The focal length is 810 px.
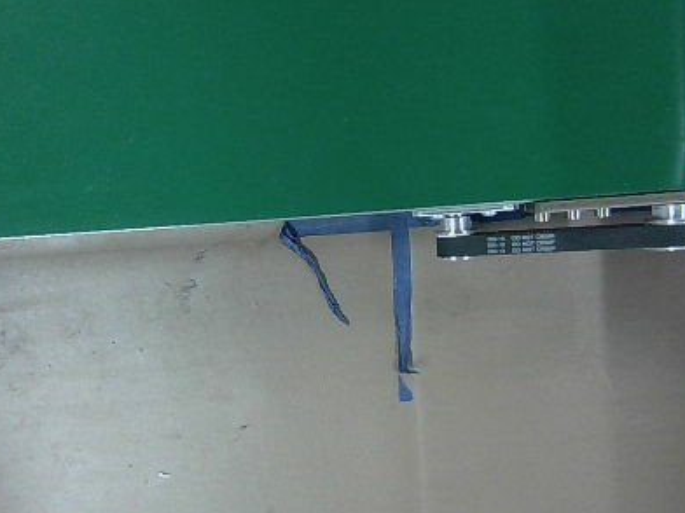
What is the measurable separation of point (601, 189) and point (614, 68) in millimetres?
55

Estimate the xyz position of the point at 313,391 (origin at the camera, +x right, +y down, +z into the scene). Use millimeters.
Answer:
(-16, 77, 457)

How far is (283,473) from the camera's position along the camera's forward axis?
46.1 cm

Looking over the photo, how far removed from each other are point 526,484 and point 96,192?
28.4 centimetres

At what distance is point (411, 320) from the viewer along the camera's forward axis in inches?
17.89

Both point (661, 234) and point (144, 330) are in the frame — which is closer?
point (661, 234)

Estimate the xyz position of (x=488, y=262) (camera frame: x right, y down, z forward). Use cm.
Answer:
(8.1, 0.3, 45.2)

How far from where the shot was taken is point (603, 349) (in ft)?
1.50

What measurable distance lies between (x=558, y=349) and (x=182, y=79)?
0.820ft

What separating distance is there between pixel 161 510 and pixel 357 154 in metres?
0.24

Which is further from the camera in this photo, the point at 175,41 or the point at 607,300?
the point at 607,300

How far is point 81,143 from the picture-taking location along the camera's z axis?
0.38 metres

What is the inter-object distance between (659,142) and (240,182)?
0.19 m

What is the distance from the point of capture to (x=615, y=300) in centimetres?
45.4

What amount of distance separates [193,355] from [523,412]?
189 mm

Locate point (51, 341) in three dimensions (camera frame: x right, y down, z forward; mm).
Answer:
(-162, 47, 454)

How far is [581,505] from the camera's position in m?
0.46

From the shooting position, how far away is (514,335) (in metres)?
0.46

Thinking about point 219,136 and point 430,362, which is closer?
point 219,136

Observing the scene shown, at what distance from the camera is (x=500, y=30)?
0.37 m

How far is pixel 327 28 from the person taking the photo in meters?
0.37
